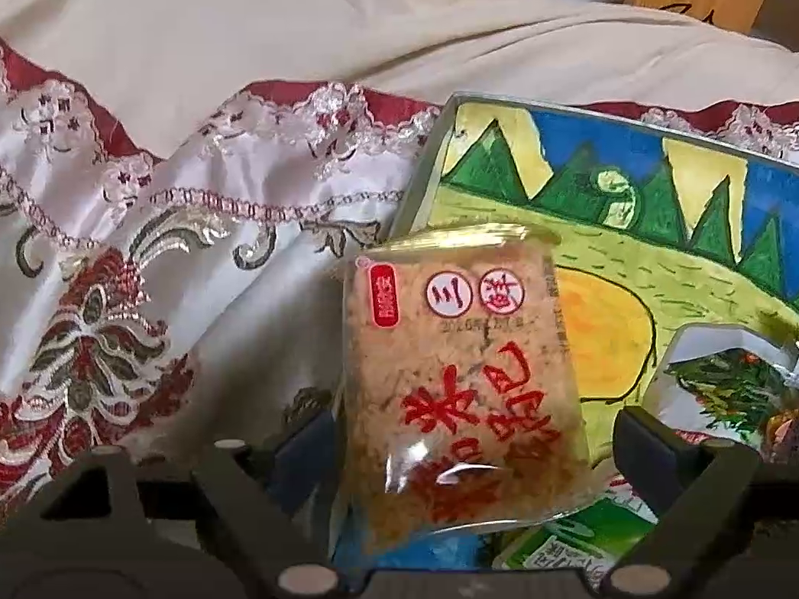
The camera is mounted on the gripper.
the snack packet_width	81 mm
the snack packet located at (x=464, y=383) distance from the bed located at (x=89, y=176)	224 mm
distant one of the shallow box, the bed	The shallow box
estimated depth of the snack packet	183 mm
